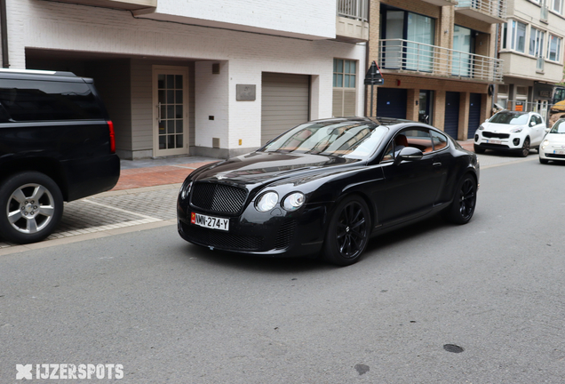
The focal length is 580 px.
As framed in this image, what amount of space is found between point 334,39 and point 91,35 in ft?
29.5

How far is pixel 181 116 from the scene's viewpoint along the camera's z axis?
54.9ft

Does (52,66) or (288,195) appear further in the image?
(52,66)

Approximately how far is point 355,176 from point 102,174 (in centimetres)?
328

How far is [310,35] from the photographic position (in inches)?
672

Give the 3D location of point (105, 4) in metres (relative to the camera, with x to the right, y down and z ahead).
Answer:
(-3.77, -3.98, 12.34)

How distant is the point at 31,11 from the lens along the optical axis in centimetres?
1157

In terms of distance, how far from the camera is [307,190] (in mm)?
5391

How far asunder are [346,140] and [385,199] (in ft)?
2.85

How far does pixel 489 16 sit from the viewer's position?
1145 inches

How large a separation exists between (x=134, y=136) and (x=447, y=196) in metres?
9.97

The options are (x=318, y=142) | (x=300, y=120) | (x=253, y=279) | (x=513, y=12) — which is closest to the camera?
(x=253, y=279)

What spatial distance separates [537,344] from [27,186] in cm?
540

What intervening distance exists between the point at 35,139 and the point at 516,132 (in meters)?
17.6

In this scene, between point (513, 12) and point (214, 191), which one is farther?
point (513, 12)

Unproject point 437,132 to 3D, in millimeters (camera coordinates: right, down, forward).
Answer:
(2068, -788, 7742)

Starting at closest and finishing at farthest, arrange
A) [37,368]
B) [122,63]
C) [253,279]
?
[37,368], [253,279], [122,63]

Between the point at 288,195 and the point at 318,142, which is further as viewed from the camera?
the point at 318,142

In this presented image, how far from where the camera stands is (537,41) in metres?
36.7

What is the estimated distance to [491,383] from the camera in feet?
11.0

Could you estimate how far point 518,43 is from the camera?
112 ft

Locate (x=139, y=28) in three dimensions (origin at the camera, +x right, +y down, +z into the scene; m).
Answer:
(-3.33, -3.81, 13.56)

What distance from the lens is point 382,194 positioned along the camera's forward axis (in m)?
6.23
